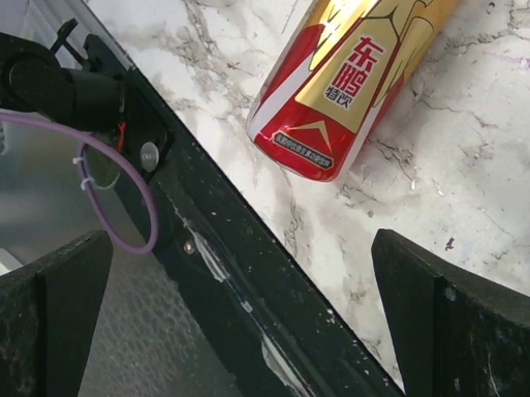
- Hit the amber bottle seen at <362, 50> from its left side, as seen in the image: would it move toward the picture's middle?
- No.
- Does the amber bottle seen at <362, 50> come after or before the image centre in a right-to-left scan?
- Before.
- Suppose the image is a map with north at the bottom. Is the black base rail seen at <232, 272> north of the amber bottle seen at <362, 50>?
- Yes.
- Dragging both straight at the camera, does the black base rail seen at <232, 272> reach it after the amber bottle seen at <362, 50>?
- Yes.
